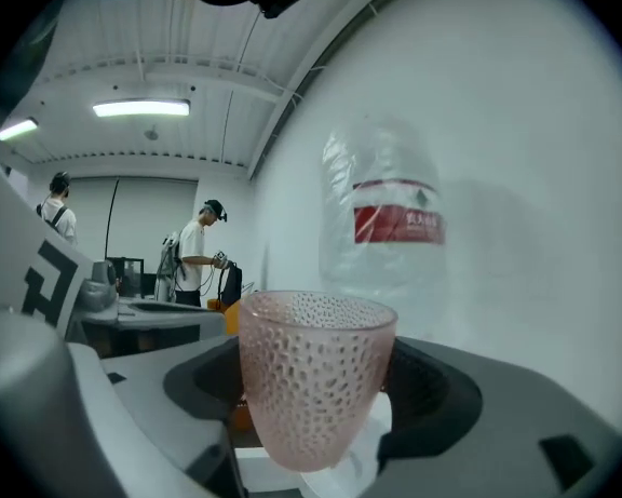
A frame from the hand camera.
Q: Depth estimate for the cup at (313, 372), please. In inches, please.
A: 2 in.
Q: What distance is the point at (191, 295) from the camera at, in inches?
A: 50 in.
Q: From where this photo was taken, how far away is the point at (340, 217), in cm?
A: 27 cm.
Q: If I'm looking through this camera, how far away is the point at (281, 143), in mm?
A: 1754 mm.
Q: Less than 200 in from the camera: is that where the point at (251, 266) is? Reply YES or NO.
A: YES.
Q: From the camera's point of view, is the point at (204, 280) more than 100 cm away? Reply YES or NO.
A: YES.
